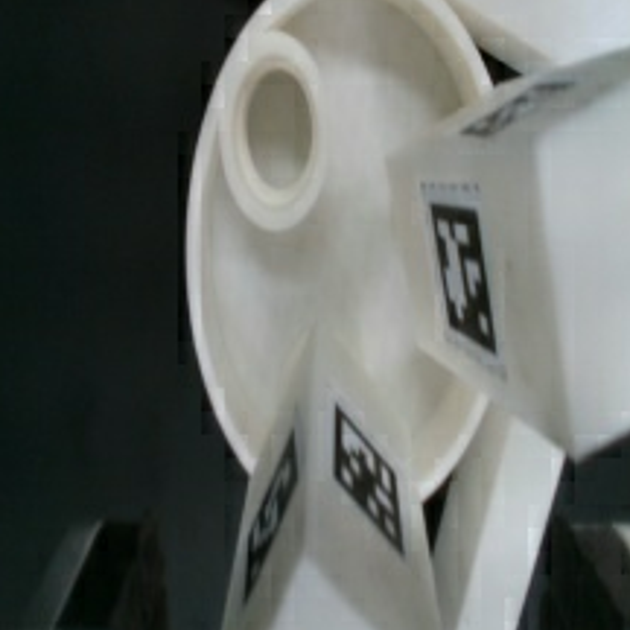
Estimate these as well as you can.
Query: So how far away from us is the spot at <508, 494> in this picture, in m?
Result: roughly 0.153 m
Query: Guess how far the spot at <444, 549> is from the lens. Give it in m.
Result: roughly 0.180 m
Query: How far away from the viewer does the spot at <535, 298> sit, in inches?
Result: roughly 3.3 in
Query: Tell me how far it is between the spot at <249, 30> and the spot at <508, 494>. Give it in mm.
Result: roughly 117 mm
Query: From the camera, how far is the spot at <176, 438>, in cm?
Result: roughly 18.0 cm
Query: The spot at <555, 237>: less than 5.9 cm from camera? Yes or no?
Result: no
